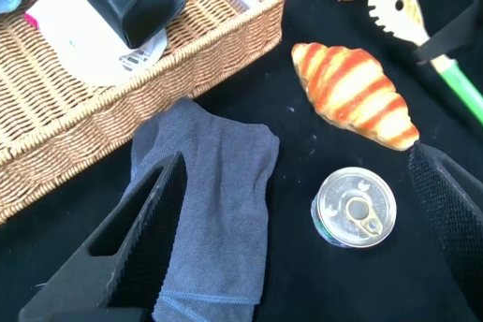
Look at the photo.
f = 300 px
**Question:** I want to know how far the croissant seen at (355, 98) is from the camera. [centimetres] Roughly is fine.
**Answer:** Looks like 28 centimetres.

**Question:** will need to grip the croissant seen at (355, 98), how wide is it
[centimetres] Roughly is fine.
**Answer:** Probably around 7 centimetres.

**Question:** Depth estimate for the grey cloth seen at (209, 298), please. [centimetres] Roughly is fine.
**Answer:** The grey cloth seen at (209, 298) sits about 24 centimetres away.

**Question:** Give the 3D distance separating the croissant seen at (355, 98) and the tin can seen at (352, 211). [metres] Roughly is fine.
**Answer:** About 0.11 metres.

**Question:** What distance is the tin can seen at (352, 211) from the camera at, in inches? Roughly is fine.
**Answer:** Somewhere near 10 inches.

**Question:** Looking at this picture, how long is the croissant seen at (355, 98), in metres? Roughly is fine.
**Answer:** I'd guess 0.12 metres.

